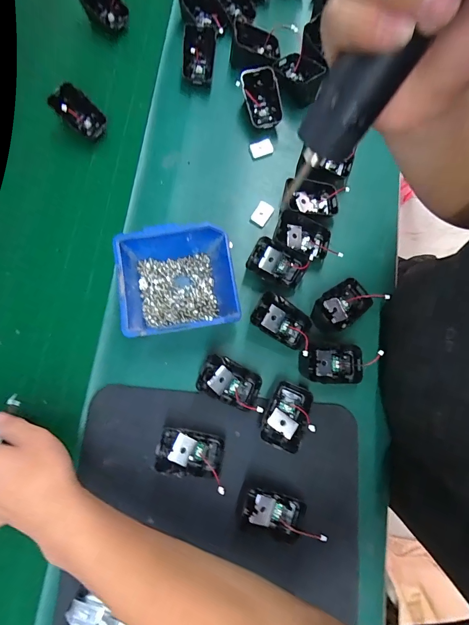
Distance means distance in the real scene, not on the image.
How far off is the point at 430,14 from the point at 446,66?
0.039m

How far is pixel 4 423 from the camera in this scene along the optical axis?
316 millimetres

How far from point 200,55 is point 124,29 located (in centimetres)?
14.6

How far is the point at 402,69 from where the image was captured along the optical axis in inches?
6.03

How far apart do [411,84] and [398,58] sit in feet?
0.106

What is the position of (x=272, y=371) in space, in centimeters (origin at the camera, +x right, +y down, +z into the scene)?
(4.5, 7.0, 39.7)

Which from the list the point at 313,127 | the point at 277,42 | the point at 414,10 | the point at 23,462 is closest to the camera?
the point at 414,10

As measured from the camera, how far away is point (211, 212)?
17.38 inches

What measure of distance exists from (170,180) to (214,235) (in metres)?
0.119

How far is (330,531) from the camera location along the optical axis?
338mm

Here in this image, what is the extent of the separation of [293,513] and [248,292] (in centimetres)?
24.3

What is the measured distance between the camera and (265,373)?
397 mm

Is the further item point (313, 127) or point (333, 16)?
point (313, 127)

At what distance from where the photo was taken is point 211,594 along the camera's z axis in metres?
0.236

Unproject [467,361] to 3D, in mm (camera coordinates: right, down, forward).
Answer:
(166, 35, 239)

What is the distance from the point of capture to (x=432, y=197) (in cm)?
30.1

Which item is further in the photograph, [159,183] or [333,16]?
[159,183]

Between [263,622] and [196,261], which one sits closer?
[263,622]

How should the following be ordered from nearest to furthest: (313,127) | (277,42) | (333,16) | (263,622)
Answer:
1. (333,16)
2. (313,127)
3. (263,622)
4. (277,42)

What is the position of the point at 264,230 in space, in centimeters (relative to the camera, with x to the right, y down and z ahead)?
(3.9, -10.4, 42.9)

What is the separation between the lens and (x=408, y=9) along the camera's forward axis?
5.22 inches

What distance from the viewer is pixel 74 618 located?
0.330 m

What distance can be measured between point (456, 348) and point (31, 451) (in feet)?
1.185
